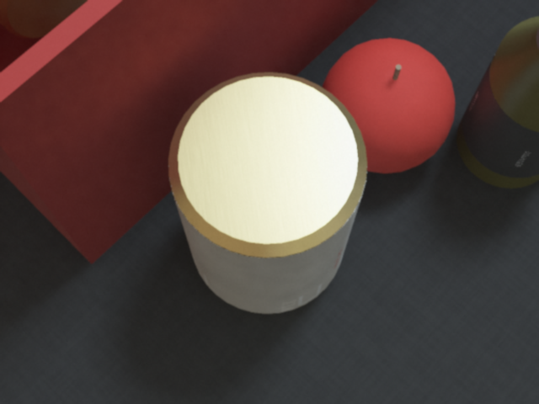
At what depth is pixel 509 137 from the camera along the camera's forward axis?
378mm

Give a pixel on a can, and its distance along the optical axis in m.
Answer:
(267, 188), 0.310 m

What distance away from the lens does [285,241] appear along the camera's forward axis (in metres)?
0.30

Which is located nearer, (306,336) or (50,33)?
(50,33)

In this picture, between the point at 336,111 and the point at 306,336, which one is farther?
the point at 306,336

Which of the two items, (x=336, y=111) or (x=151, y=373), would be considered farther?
(x=151, y=373)

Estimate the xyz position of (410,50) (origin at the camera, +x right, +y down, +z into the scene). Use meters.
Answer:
(0.064, -0.069, 0.390)

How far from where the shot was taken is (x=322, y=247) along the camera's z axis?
12.46 inches

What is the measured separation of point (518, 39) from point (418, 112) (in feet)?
0.17

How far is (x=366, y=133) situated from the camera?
384 millimetres

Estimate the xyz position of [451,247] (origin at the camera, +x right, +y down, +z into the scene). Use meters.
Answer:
(0.089, 0.022, 0.417)

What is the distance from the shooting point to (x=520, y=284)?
1.350 feet

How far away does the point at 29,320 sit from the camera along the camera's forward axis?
0.41 meters

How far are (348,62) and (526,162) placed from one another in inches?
3.72

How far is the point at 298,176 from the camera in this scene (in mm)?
312

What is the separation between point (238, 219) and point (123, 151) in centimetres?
6.9

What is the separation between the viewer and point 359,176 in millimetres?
313
